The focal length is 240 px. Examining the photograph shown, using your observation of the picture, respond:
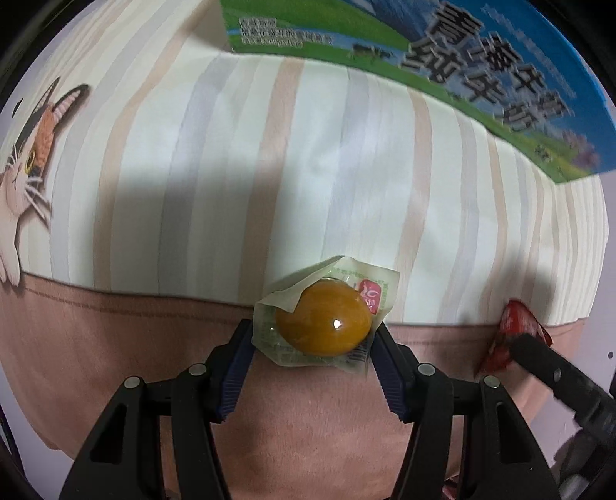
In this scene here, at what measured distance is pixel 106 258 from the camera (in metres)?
0.094

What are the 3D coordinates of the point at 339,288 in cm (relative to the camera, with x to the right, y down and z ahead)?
(1.3, 1.2, 10.1)

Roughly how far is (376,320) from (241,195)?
0.282 ft

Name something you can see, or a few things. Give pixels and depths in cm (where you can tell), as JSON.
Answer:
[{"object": "round amber-yellow snack", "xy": [323, 319], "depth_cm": 9.4}, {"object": "plain dusty-pink band", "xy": [116, 346]}, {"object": "printed cat", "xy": [27, 169]}]

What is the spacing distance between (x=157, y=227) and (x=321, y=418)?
5.44 inches

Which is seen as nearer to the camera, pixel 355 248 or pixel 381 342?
pixel 381 342

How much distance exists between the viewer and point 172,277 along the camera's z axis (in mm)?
104

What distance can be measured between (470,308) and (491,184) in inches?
3.49

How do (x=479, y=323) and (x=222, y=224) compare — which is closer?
(x=222, y=224)

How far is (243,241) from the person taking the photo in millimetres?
109

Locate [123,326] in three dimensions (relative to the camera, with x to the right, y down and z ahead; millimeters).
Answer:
(-105, 38, 100)

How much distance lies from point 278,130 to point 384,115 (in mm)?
61

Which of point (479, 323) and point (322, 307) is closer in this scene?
point (322, 307)

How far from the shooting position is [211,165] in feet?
0.337

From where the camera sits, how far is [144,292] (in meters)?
0.101

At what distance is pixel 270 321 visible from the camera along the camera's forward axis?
0.103 m

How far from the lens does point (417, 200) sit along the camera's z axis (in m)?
0.118

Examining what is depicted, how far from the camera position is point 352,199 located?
114mm
